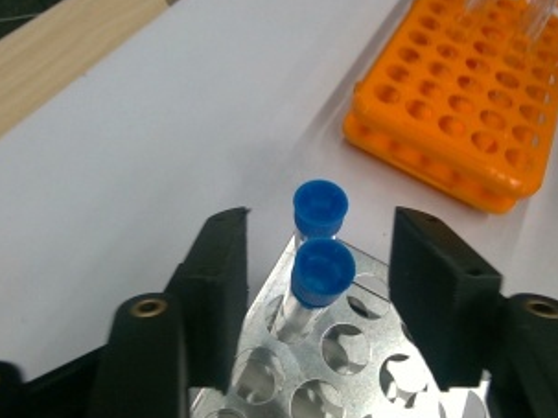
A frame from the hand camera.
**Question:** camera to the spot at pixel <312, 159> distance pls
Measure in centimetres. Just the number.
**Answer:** 28.1

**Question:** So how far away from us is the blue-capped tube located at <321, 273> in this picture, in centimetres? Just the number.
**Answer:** 10.6

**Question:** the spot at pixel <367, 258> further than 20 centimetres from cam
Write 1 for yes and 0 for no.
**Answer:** 0

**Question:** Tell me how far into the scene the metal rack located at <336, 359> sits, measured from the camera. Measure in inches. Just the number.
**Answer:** 5.7

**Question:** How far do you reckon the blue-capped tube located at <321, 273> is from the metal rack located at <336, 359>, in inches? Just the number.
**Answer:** 2.2

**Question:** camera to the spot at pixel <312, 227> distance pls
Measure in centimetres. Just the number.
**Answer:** 11.7

